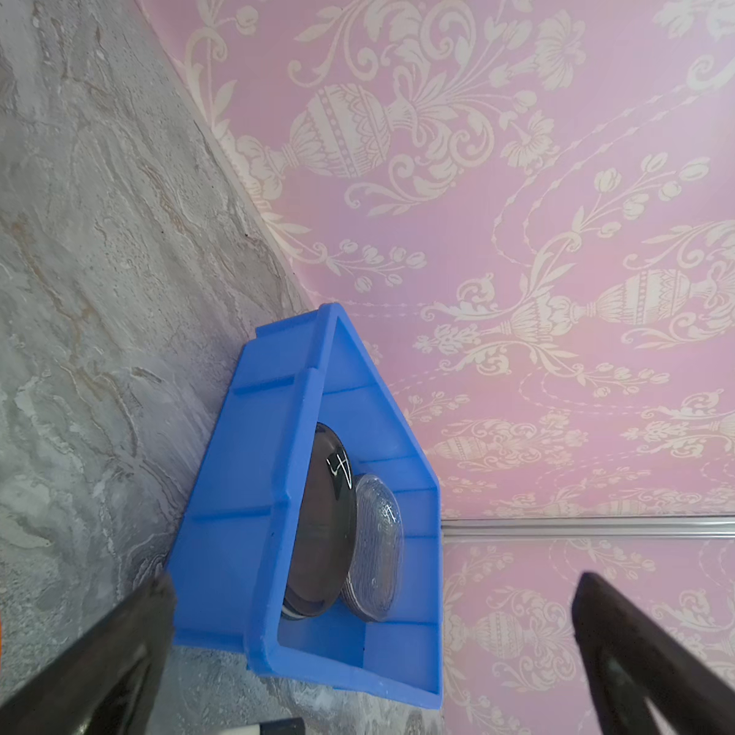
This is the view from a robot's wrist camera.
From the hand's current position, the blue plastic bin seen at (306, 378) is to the left.
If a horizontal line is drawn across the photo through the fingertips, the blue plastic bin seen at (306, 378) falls above it.
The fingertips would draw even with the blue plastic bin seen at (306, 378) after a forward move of 18.9 centimeters.
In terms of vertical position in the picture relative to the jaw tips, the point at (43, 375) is further up.
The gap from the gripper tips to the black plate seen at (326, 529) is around 31.3 centimeters.
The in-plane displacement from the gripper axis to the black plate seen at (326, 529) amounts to 4.4 centimeters left and 22.0 centimeters down.
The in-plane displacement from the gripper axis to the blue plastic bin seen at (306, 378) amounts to 4.7 centimeters left and 5.2 centimeters down.
